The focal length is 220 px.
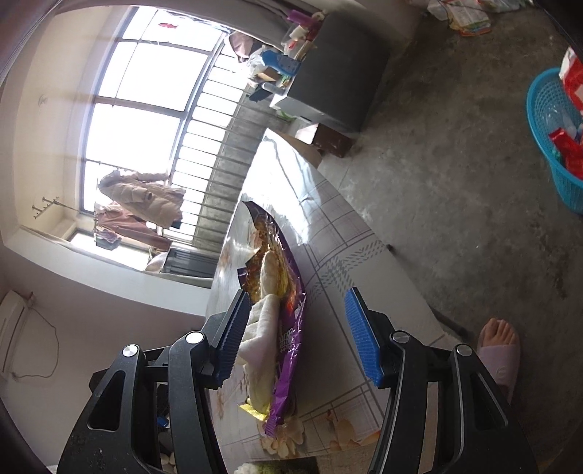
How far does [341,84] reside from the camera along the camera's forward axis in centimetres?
81.1

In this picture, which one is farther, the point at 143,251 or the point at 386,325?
the point at 143,251

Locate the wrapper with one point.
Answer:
[288, 328]

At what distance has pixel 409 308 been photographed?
0.107 m

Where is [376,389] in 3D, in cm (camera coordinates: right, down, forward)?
(4.0, 7.5, 8.9)

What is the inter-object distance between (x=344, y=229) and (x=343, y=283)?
1.71 inches

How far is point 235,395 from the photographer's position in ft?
0.924

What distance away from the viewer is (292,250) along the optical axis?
0.205 m

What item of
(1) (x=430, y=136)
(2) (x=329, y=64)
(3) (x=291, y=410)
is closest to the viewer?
(3) (x=291, y=410)

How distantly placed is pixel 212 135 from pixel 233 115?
11.32 inches

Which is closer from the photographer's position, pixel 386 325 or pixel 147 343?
pixel 386 325

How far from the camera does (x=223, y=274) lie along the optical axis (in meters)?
0.537

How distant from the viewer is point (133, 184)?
158.2 cm

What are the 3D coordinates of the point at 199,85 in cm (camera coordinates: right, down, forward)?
(-96.8, -151.2, 162.8)

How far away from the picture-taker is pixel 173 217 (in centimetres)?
175.7

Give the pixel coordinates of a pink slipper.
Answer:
[499,349]

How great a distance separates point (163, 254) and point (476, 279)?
8.696ft

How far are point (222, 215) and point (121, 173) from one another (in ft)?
4.119

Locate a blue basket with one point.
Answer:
(550, 148)

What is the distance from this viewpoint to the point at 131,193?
147.7 centimetres
